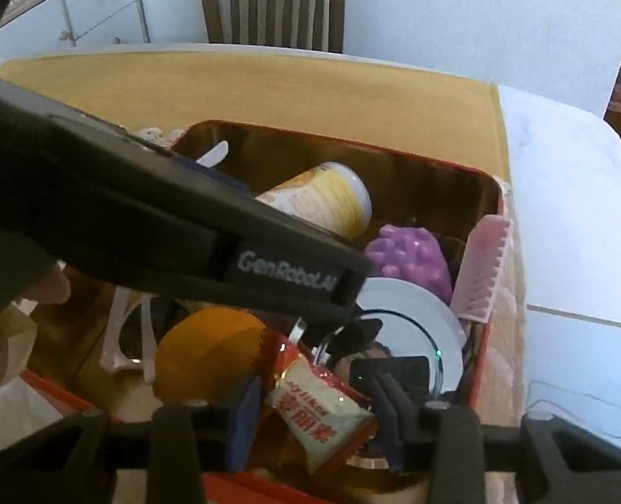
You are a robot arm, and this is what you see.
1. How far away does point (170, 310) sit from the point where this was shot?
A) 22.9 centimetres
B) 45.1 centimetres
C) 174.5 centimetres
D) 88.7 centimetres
A
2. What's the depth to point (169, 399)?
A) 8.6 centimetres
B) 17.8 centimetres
B
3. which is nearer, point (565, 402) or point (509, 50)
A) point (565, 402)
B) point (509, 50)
A
